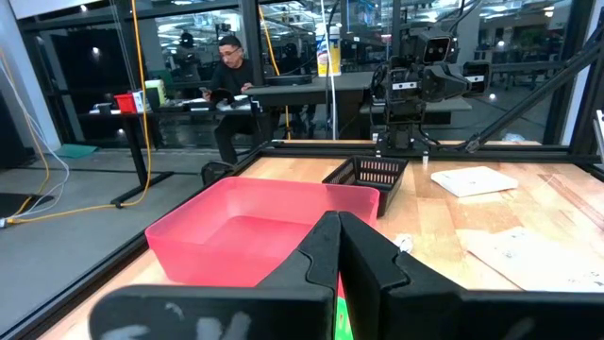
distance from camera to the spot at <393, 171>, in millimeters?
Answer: ~586 mm.
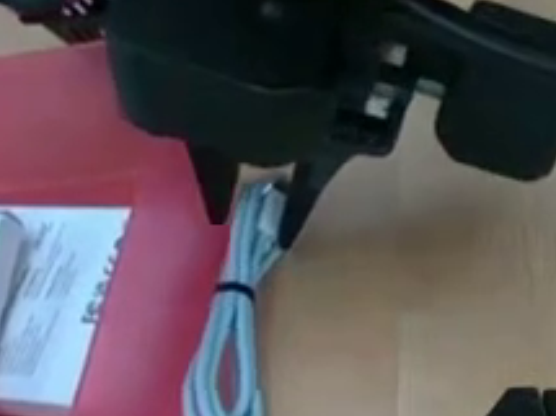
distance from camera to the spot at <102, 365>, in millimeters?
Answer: ~249 mm.
